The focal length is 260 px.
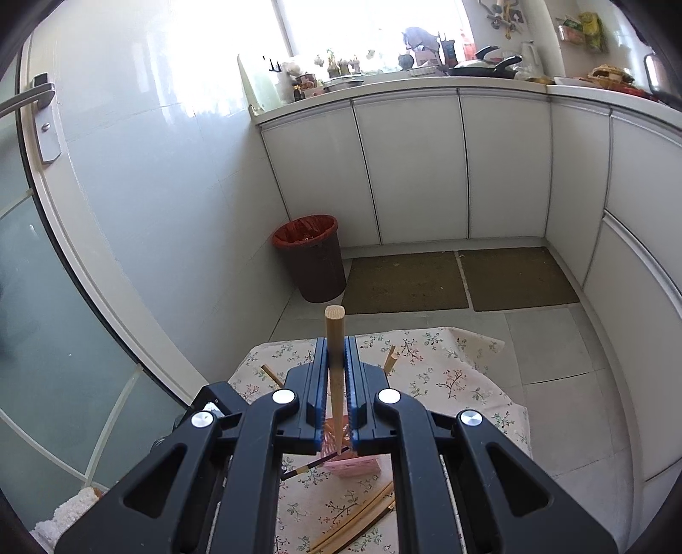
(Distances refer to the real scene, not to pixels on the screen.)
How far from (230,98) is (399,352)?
1.006 meters

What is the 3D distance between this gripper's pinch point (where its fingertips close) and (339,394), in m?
0.028

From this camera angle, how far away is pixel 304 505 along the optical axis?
0.977ft

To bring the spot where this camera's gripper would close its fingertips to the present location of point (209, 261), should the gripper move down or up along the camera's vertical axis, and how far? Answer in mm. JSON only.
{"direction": "up", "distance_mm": 96}

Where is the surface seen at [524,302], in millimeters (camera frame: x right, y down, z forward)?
(711, 80, 808)

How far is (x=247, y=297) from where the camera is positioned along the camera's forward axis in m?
0.886

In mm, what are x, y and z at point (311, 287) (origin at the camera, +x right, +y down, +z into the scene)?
(-104, 25, 1067)

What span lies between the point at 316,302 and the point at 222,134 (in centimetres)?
76.7

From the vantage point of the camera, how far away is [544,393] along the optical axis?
0.532 m

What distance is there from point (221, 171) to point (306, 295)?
61.0cm

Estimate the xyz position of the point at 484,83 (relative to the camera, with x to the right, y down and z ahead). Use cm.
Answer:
(53.3, -71.5, 62.9)

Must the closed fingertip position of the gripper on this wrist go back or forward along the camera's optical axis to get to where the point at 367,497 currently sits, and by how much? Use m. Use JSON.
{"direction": "forward", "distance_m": 0.166}

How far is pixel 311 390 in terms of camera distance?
85 millimetres

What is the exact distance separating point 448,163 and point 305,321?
848 mm

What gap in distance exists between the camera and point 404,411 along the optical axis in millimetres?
69

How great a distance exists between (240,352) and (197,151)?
0.662 metres

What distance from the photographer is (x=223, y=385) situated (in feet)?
0.760

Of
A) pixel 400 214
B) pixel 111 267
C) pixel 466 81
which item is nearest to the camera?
pixel 111 267

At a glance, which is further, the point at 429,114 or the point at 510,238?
the point at 510,238

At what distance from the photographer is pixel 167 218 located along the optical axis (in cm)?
56.0

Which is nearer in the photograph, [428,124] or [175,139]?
[175,139]

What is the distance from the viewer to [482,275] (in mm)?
988

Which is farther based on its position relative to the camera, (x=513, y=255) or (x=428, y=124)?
(x=513, y=255)

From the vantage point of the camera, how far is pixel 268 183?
103.5cm

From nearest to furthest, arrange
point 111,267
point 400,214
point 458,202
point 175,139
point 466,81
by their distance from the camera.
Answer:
point 111,267 < point 175,139 < point 466,81 < point 458,202 < point 400,214

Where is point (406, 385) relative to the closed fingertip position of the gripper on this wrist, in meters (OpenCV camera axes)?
(0.124, 0.150, 0.309)

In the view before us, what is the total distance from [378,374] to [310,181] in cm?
108.3
